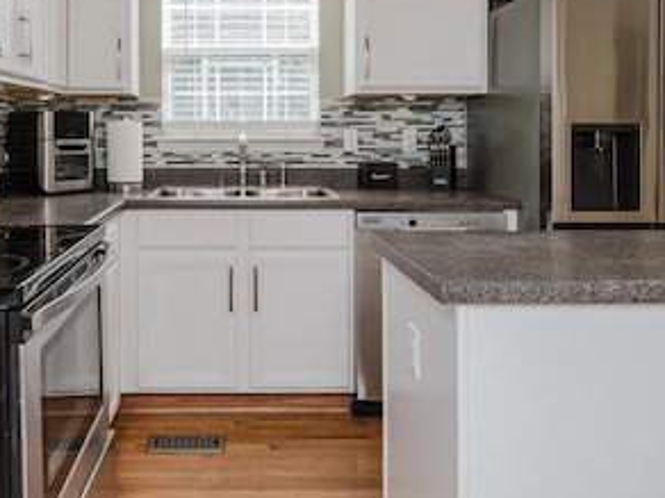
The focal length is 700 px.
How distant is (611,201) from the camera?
283cm

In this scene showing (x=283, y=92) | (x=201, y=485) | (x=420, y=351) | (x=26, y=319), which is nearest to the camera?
(x=26, y=319)

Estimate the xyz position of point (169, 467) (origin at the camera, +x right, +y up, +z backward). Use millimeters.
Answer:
(-581, -756, -2504)

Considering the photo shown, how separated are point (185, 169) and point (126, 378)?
42.6 inches

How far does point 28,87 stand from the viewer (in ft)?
8.36

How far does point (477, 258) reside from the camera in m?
1.45

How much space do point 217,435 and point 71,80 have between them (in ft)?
5.43

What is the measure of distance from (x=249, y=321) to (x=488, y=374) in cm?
180

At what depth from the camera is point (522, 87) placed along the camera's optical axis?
2.88 meters

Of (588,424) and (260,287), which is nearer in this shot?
(588,424)

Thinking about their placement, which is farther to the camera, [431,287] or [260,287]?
[260,287]

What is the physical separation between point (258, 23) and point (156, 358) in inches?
67.0

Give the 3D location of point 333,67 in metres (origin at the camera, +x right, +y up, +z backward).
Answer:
(0.00, 0.92, -3.47)

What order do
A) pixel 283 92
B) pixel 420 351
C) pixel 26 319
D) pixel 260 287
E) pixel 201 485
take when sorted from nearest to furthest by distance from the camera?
1. pixel 26 319
2. pixel 420 351
3. pixel 201 485
4. pixel 260 287
5. pixel 283 92

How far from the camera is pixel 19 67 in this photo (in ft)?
7.54

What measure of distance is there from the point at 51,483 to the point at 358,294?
5.60 feet

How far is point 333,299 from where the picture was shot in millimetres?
2993

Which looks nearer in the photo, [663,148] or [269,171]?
[663,148]

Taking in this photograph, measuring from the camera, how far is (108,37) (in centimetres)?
299

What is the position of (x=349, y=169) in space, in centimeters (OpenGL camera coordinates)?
(7, 41, -353)

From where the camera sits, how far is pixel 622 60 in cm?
272

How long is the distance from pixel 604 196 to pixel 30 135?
92.8 inches

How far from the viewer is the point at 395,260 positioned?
154cm
